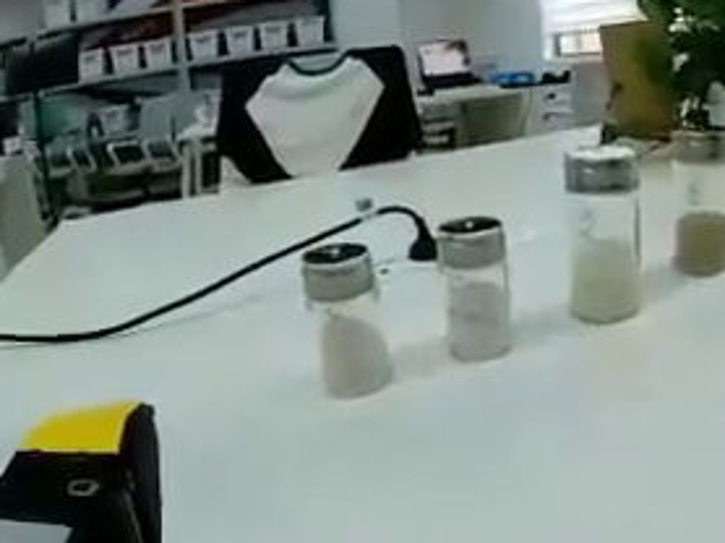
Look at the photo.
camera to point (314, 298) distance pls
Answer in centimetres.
32.7 centimetres
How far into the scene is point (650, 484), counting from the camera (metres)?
0.220 metres
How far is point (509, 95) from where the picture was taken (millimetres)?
2889 millimetres
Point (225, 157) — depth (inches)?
47.4 inches
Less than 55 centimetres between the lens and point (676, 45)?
Nope
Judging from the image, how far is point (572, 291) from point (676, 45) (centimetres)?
69.6 centimetres
